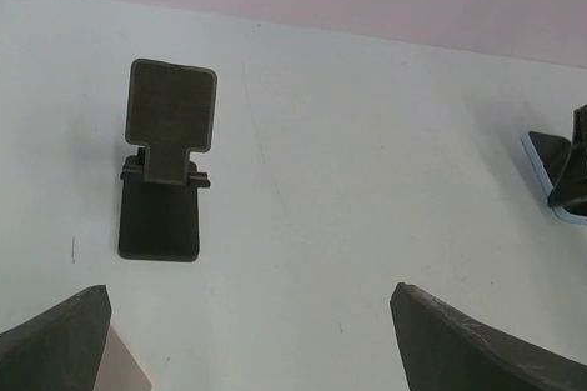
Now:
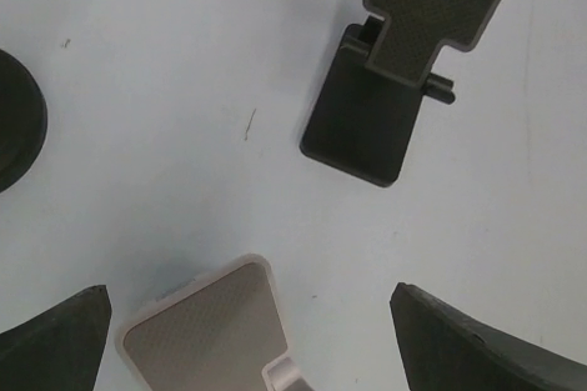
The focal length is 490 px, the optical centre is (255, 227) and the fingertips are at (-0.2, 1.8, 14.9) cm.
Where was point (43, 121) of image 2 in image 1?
out of view
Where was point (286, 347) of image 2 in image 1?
[151, 387]
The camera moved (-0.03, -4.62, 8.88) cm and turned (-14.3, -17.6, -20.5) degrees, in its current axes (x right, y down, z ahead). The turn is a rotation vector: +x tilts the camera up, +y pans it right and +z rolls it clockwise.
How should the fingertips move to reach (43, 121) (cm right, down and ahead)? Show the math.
Match in image 1: out of view, so can't triangulate
Depth ≈ 31.1 cm
Right of the camera ≈ -13.6 cm
Down from the camera ≈ -6.8 cm
Offset = (right, down, depth) − fingertips = (-13.6, -6.8, 31.1) − (-0.2, 1.8, 14.9) = (-13.4, -8.6, 16.2) cm
Between the fingers? no
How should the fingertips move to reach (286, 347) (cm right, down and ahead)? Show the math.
Match in image 1: (151, 387)
Lens distortion: small
With the camera's turn undone = (151, 387) rotated by (14.3, 17.6, 20.5) degrees = (277, 241)
Shift in y = 241 − 347 = -106 px
Pixels from centre = 241 − 227 = 14 px
Depth = (focal length × move down − pixels from centre × move ahead) / shift = (490 × (-4.62) − 14 × 8.88) / (-106) = (-2263.8 − 124.32) / (-106) = -2388.12 / (-106) = 22.5 cm
Right of the camera = (x − centre x) × depth / focal length = (286 − 255) × 22.5 / 490 = 1.4 cm
Down from the camera = (y − centre y) × depth / focal length = (347 − 227) × 22.5 / 490 = 5.5 cm
Offset = (right, down, depth) − fingertips = (1.4, 5.5, 22.5) − (-0.2, 1.8, 14.9) = (1.6, 3.7, 7.6) cm
Between the fingers? no
